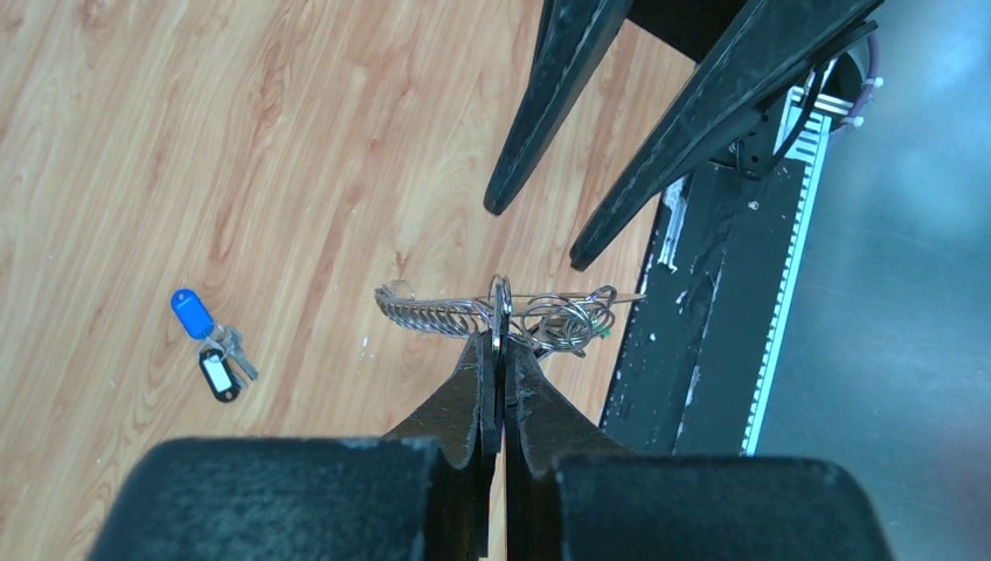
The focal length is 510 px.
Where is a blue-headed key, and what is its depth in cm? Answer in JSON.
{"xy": [189, 314], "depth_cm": 42.9}
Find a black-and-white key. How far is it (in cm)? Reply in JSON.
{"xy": [217, 372], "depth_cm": 42.3}
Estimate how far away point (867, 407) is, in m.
0.430
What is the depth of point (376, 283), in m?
0.440
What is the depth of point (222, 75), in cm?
46.0
